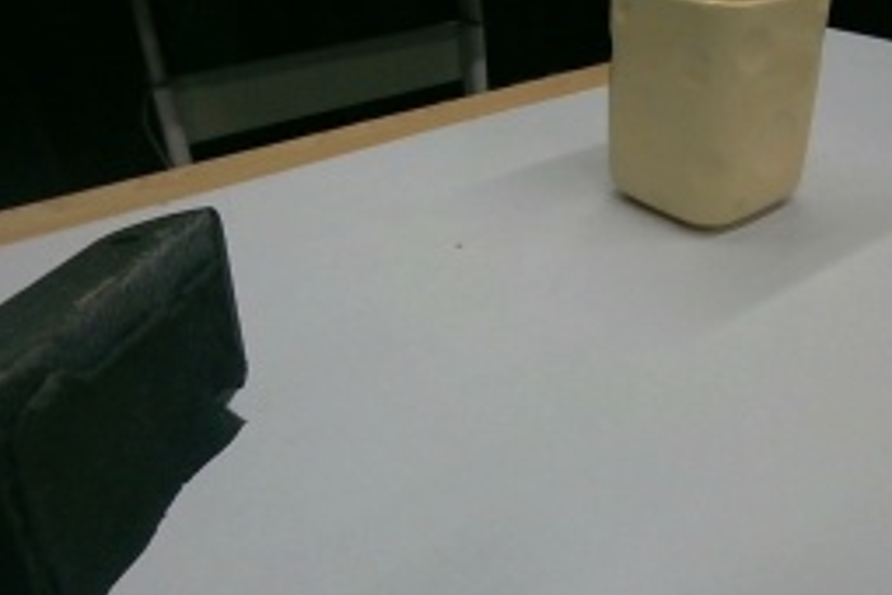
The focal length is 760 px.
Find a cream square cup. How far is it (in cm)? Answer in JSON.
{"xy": [715, 26], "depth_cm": 31.7}
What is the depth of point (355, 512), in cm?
22.4
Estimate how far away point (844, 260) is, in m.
0.350
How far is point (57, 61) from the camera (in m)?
1.537
